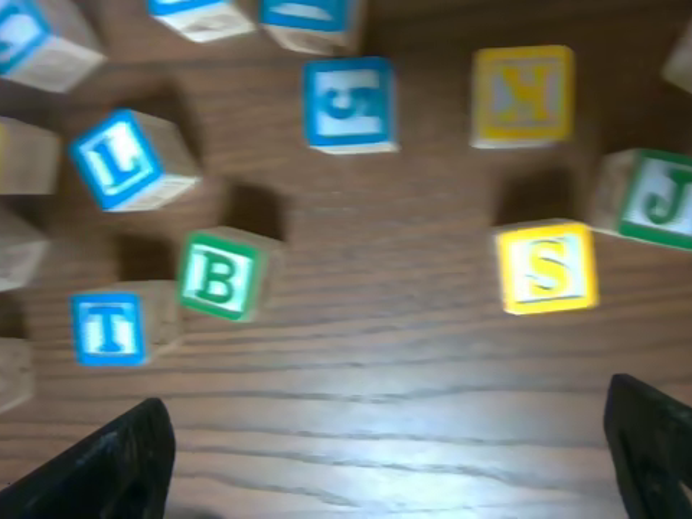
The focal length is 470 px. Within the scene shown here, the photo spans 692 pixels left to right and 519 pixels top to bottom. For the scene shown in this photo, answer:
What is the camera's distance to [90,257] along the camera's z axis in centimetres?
22.9

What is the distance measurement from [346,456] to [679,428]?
167 mm

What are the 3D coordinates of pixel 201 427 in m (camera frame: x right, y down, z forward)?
(-0.069, 0.081, 0.229)

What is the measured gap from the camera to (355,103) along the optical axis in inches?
6.50

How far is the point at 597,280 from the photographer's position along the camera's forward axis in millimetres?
184

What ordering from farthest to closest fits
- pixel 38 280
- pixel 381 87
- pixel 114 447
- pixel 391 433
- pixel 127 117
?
pixel 38 280 > pixel 391 433 > pixel 127 117 > pixel 381 87 > pixel 114 447

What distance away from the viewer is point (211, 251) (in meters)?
0.183

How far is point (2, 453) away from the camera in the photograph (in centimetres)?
25.4

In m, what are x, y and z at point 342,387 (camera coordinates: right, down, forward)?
(-0.001, 0.057, 0.212)

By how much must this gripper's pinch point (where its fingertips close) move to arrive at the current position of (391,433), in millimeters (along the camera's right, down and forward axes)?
(15, 44, 115)

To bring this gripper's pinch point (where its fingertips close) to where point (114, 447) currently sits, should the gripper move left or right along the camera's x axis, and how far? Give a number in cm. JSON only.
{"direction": "left", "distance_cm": 4.4}

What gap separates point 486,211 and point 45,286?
0.212 meters

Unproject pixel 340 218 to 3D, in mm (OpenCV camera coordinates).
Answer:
(-2, -18, 202)

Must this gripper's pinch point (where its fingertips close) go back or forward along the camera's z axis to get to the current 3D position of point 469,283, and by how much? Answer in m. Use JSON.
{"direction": "forward", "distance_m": 0.100}

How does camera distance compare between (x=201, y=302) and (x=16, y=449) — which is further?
(x=16, y=449)

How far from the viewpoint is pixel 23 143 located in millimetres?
206

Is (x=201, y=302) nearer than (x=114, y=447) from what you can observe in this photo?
No

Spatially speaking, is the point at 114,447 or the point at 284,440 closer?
the point at 114,447

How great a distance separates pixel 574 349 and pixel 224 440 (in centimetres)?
16.5

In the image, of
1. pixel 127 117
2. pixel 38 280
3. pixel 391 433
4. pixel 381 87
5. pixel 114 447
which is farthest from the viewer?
pixel 38 280

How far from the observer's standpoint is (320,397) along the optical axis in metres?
0.215

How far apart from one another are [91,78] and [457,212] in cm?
17.5

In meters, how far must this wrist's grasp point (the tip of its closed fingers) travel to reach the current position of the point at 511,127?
0.112

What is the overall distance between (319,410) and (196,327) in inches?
2.70

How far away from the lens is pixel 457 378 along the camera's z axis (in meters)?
0.201

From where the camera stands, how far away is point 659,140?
172 mm

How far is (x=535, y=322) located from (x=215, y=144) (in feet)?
0.517
